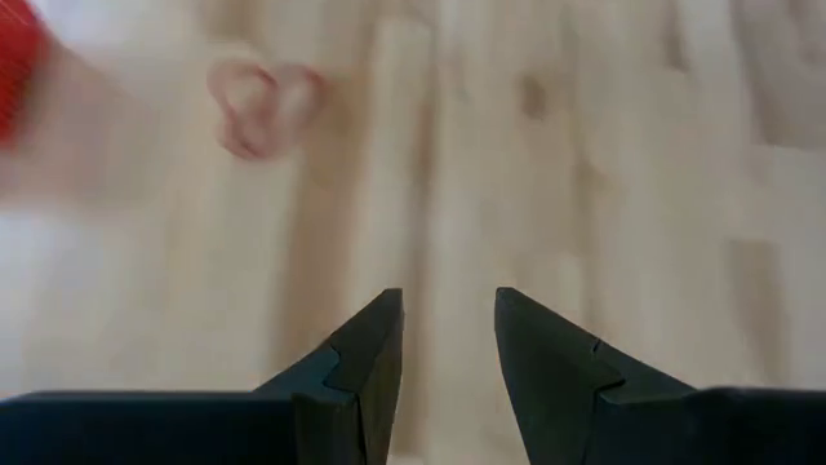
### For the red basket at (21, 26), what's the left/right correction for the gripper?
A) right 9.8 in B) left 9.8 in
B

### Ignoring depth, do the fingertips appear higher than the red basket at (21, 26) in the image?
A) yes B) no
B

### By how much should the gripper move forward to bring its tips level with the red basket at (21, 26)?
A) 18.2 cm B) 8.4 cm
A

